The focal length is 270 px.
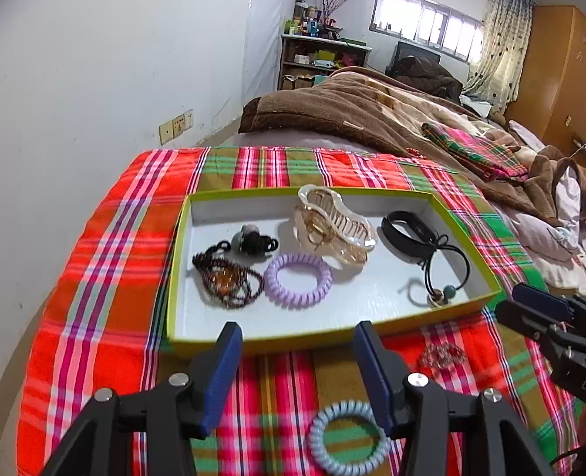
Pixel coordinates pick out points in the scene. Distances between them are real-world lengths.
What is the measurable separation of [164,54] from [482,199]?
114.2 cm

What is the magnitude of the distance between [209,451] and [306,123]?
1.621 feet

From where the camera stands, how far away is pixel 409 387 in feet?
0.223

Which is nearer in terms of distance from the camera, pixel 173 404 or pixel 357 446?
pixel 173 404

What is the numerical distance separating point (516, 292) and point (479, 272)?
0.066m

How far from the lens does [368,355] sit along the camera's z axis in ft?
0.298

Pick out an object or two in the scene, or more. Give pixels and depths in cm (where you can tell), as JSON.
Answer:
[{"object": "folded plaid cloth", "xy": [475, 151], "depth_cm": 62.3}, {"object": "pink bead bracelet", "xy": [442, 353]}, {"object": "black band", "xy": [405, 234]}, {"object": "black bobble tie", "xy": [253, 240]}, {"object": "pale blue spiral tie", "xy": [348, 438]}, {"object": "wooden wardrobe", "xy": [562, 68]}]

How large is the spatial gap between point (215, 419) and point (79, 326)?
0.172m

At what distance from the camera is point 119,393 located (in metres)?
0.129

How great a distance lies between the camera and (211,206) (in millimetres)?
252

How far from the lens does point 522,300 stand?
15.1 centimetres

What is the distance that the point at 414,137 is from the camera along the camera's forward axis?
2.032 ft

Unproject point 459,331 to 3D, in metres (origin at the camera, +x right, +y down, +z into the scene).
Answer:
(0.149, 0.081, 0.194)

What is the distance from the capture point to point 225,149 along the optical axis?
360 mm

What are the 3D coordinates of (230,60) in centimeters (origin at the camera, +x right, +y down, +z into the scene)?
(-35.6, -102.5, 125.9)

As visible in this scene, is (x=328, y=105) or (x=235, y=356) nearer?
(x=235, y=356)

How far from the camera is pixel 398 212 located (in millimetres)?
282

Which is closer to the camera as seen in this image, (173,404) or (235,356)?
(173,404)
